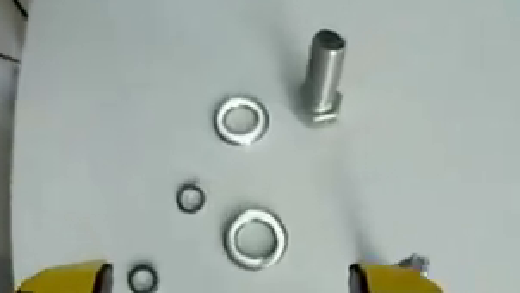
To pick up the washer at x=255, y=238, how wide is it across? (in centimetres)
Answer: 3.5
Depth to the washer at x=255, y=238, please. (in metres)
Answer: 0.196
